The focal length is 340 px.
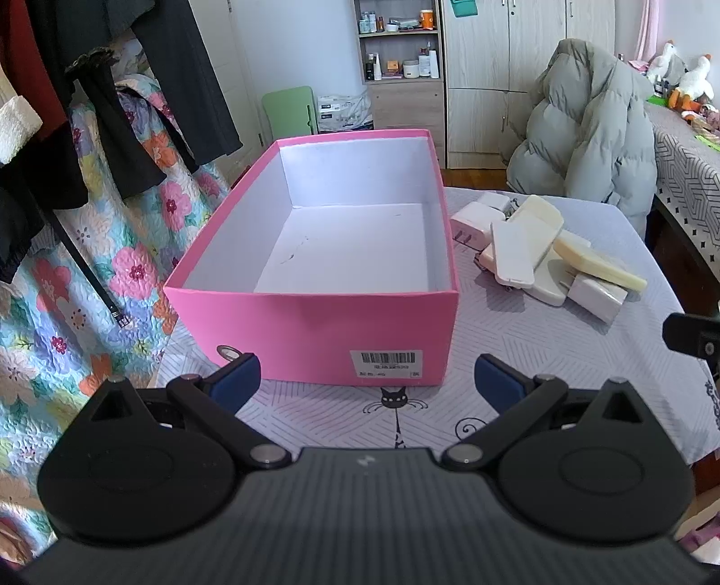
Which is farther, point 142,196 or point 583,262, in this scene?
point 142,196

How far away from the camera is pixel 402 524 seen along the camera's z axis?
0.042 m

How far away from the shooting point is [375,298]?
187 millimetres

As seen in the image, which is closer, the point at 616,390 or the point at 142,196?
the point at 616,390

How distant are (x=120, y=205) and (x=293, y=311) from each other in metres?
0.809

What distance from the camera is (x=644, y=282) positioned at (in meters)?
0.269

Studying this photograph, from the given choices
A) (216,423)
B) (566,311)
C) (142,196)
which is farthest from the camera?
(142,196)

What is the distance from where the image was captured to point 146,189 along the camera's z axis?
0.806 meters

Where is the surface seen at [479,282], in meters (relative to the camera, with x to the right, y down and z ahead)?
(0.121, 0.002, 0.336)

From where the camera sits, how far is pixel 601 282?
269 millimetres

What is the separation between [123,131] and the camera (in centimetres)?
71.3

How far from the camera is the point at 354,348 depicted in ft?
0.726

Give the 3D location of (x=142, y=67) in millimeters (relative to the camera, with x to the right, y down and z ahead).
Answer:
(-707, -678, 733)

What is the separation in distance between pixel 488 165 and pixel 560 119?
1.247 m

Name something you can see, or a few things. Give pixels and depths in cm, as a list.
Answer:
- floral quilt (135, 272): 74.3 cm
- empty pink box (315, 324): 20.8 cm

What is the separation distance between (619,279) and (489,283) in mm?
144

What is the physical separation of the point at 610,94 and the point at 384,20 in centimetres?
161.2

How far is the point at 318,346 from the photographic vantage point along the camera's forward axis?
0.224m
